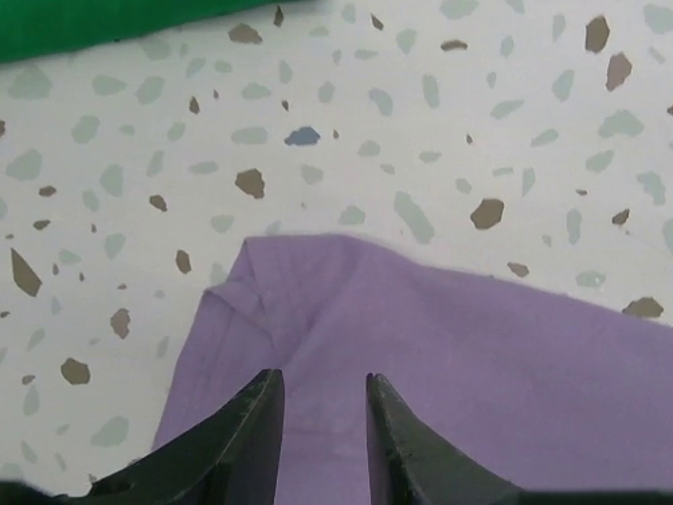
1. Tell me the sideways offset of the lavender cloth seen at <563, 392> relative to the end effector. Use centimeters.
11.5 centimeters to the right
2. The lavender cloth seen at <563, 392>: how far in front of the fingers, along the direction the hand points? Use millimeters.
around 58 millimeters
